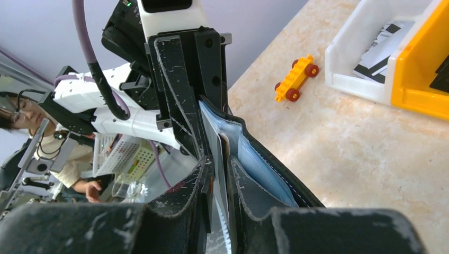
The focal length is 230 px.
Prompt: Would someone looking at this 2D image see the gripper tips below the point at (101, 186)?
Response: No.

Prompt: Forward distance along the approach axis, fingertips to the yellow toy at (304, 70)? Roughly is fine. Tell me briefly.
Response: 33 cm.

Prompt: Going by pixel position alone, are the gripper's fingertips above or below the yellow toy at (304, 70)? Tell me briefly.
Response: The gripper's fingertips appear below the yellow toy at (304, 70) in the picture.

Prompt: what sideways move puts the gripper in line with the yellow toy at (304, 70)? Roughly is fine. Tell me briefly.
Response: I'd say 17 cm right.

